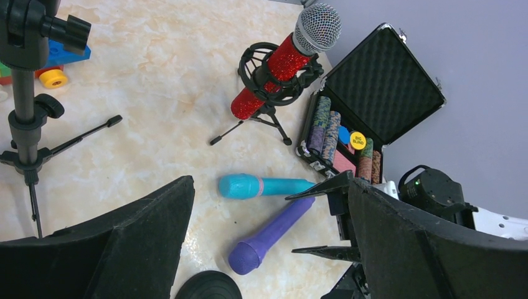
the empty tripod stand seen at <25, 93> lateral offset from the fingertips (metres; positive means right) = -0.153
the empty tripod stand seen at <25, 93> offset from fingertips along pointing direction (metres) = 0.053
